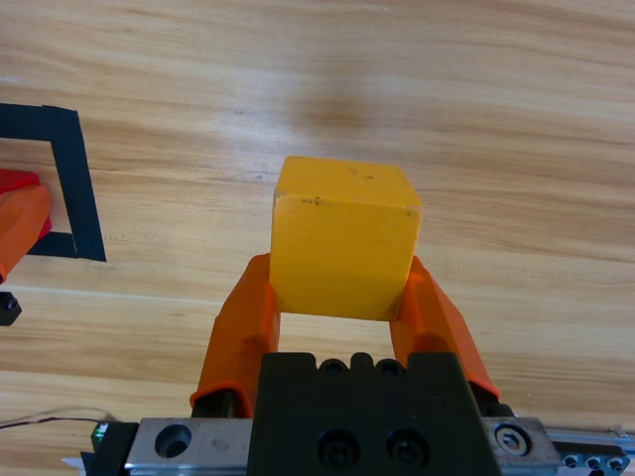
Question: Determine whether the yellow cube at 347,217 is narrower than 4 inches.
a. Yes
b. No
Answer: a

